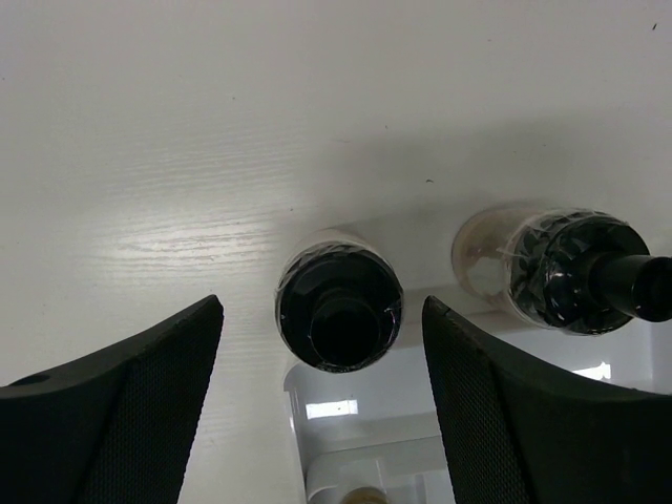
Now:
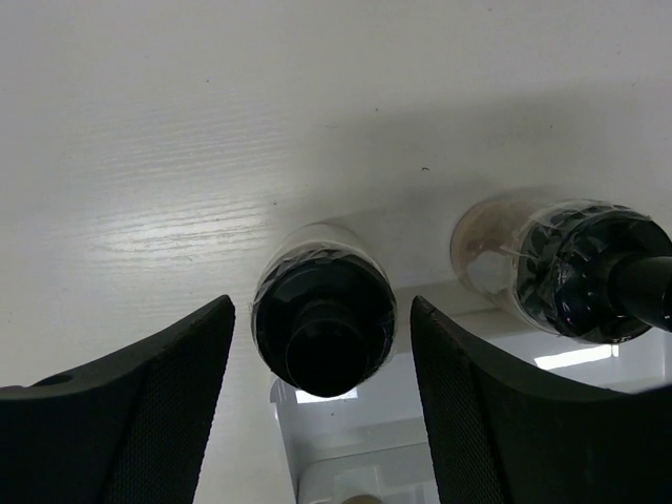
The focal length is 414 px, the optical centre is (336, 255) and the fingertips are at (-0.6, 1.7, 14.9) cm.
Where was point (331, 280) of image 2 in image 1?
[345, 272]
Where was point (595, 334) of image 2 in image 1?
[579, 325]
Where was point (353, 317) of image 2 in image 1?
[366, 301]
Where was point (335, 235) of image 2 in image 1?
[348, 237]
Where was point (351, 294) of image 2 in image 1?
[364, 283]
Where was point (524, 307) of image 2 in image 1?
[517, 302]
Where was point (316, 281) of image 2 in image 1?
[332, 274]
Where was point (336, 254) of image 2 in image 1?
[352, 249]
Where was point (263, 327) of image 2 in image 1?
[285, 312]
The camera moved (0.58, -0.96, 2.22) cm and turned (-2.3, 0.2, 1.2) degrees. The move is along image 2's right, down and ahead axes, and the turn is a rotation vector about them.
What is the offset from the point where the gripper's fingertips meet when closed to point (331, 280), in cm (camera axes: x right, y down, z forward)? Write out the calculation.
Same point in image 1: (345, 272)
Lens distortion: small
With the camera's turn undone = (345, 272) rotated by (2.3, -0.2, -1.2) degrees = (344, 255)
Shift in y = 255 - 280 = -25 px
Pixels from centre = 255 - 255 = 0 px
Depth = (focal length × move down - pixels from centre × move ahead) / shift = (414 × (-0.96) - 0 × 2.22) / (-25) = (-397.44 - 0) / (-25) = -397.44 / (-25) = 15.9 cm
Right of the camera = (x - centre x) × depth / focal length = (331 - 336) × 15.9 / 414 = -0.2 cm
Down from the camera = (y - centre y) × depth / focal length = (280 - 255) × 15.9 / 414 = 1.0 cm
From the fingertips = (right, down, depth) - fingertips = (-0.2, 1.0, 15.9) - (-0.6, 1.7, 14.9) = (0.4, -0.7, 1.0) cm
Would closing now pinch that exact spot? maybe
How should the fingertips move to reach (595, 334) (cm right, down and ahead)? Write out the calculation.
Same point in image 1: (579, 325)
Lens distortion: small
With the camera's turn undone = (579, 325) rotated by (2.3, -0.2, -1.2) degrees = (577, 303)
Shift in y = 303 - 334 = -31 px
Pixels from centre = 303 - 255 = 48 px
Depth = (focal length × move down - pixels from centre × move ahead) / shift = (414 × (-0.96) - 48 × 2.22) / (-31) = (-397.44 - 106.56) / (-31) = -504 / (-31) = 16.3 cm
Right of the camera ≈ 10.4 cm
Down from the camera ≈ 3.1 cm
From the fingertips = (right, down, depth) - fingertips = (10.4, 3.1, 16.3) - (-0.6, 1.7, 14.9) = (11.0, 1.4, 1.4) cm
Would closing now pinch that exact spot? no
